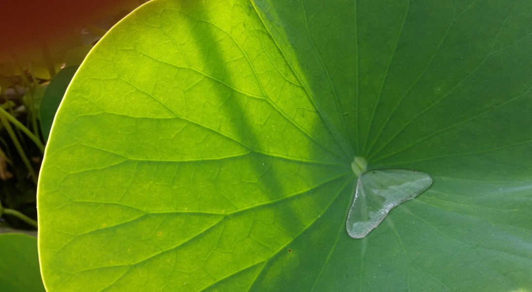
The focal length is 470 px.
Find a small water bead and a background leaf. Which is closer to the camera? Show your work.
Small water bead: pixel (381, 195), depth ≈ 30.5 cm
Background leaf: pixel (54, 97), depth ≈ 37.1 cm
Comparison: 30.5 < 37.1
Answer: small water bead
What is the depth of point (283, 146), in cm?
28.3
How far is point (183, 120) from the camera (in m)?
0.264
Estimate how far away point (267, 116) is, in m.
0.279
